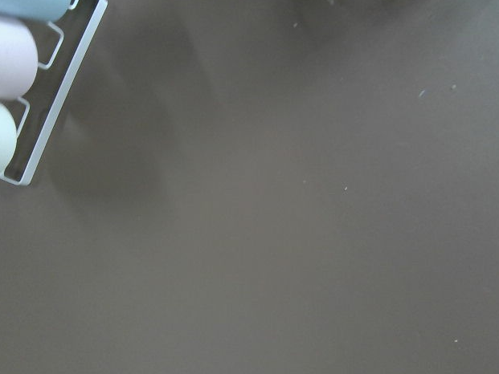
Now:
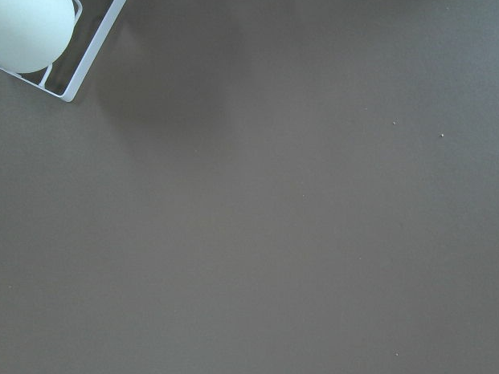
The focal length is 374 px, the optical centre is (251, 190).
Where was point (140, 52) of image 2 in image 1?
[83, 137]
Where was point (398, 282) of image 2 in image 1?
[319, 317]
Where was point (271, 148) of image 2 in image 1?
[202, 211]
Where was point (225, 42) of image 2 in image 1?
[156, 122]
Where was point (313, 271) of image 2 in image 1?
[247, 315]
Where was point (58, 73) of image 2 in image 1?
[15, 162]
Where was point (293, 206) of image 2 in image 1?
[225, 260]
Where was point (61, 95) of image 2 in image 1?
[19, 181]
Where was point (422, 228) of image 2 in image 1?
[335, 269]
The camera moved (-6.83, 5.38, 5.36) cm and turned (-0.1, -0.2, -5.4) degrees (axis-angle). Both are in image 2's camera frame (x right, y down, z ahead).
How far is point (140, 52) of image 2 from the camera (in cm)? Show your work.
Same point in image 1: (83, 137)
Lens distortion: small
Corrected for the turn = (83, 137) rotated by (0.1, 0.2, 5.4) degrees = (90, 121)
Parallax in y = 121 - 52 = 69 px
Pixels from centre = 121 - 190 = -69 px
Depth = (focal length * move down - pixels from centre * move ahead) / parallax = (374 * 5.38 - (-69) * 5.36) / 69 = (2012.12 - (-369.84)) / 69 = 2381.96 / 69 = 34.5 cm
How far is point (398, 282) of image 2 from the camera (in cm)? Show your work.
Same point in image 1: (319, 317)
Lens distortion: small
Corrected for the turn = (319, 317) rotated by (0.1, 0.2, 5.4) degrees = (308, 322)
Parallax in x = 308 - 398 = -90 px
Pixels from centre = 308 - 251 = 57 px
Depth = (focal length * move right - pixels from centre * move ahead) / parallax = (374 * (-6.83) - 57 * 5.36) / (-90) = (-2554.42 - 305.52) / (-90) = -2859.94 / (-90) = 31.8 cm
